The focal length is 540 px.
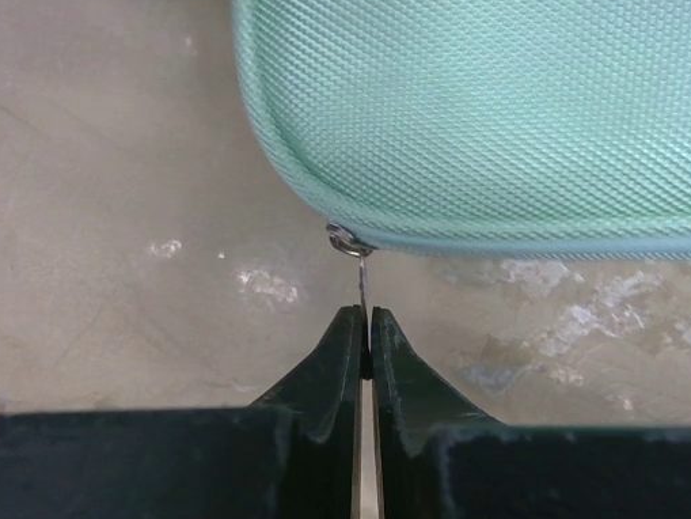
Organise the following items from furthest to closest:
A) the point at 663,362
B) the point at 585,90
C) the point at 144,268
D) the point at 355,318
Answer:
the point at 144,268 > the point at 663,362 > the point at 355,318 > the point at 585,90

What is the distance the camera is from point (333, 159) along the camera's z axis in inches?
4.47

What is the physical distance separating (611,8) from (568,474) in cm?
10.5

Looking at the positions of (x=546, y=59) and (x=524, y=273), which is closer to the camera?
(x=546, y=59)

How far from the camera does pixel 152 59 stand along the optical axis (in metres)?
0.213

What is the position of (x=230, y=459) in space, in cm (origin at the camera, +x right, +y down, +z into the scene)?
(-0.7, 1.2, 3.3)

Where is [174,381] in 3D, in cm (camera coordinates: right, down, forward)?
(-7.2, 5.1, 22.9)

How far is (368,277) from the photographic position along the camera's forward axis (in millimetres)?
209

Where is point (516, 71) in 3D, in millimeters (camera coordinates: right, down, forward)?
(35, -38, 107)

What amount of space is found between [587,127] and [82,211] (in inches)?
7.86

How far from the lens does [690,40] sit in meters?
0.102

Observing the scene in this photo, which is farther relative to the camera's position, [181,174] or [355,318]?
[181,174]

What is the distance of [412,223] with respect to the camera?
109 millimetres

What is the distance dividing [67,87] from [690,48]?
0.219 meters

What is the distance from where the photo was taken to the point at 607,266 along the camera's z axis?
0.635ft

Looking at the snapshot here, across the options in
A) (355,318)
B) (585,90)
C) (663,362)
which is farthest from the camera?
(663,362)

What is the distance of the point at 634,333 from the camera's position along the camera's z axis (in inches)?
7.65

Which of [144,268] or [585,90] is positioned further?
[144,268]

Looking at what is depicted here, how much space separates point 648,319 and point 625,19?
5.00 inches

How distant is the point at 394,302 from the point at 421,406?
13.0 cm

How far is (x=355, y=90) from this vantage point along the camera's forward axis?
0.112 meters

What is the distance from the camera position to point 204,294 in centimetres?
22.2

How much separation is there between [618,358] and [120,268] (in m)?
0.202
